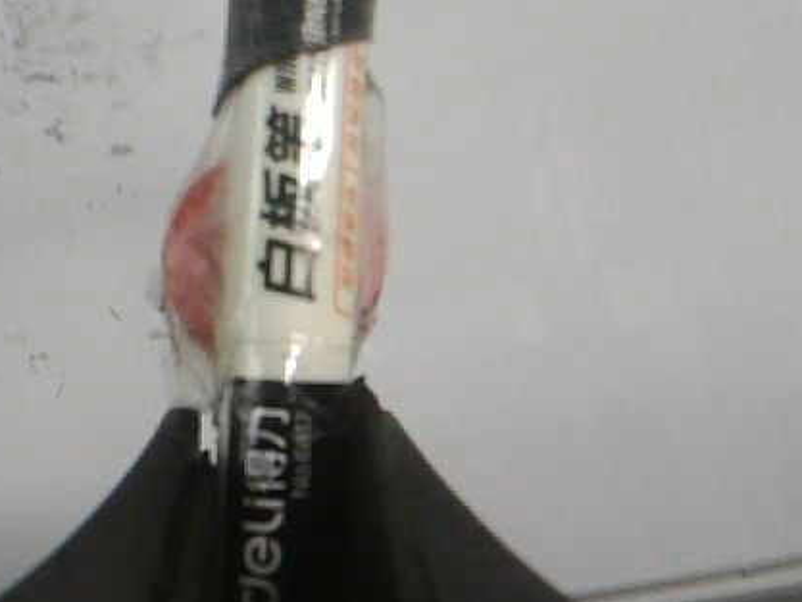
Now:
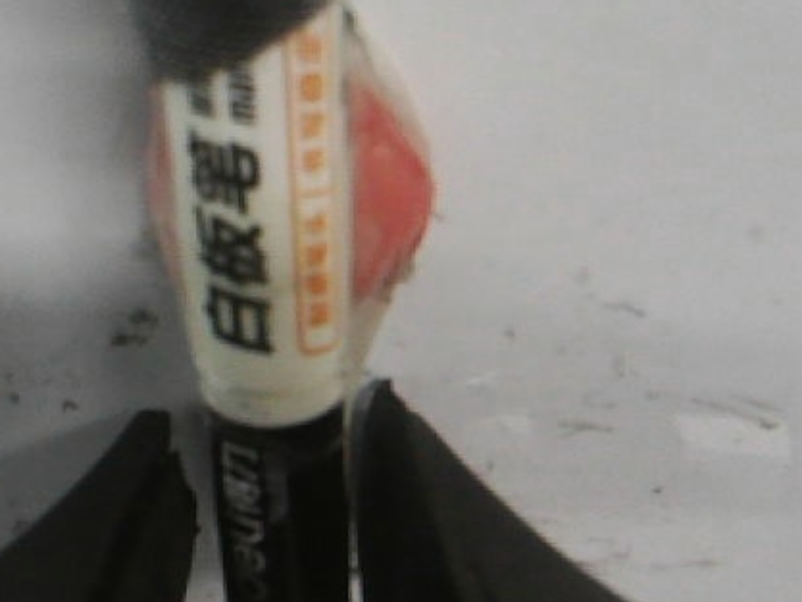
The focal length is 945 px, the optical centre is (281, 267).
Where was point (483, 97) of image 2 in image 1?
out of view
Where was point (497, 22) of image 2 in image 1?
out of view
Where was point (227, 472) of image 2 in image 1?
moved
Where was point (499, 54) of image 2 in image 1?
out of view
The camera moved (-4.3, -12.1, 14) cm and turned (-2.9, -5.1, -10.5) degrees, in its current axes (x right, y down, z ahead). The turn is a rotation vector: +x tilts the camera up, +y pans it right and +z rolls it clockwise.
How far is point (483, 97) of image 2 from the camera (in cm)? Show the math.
Same point in image 1: out of view, so can't triangulate
Depth ≈ 9.8 cm
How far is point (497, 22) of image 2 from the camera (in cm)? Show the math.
Same point in image 1: out of view, so can't triangulate
Depth ≈ 9.3 cm
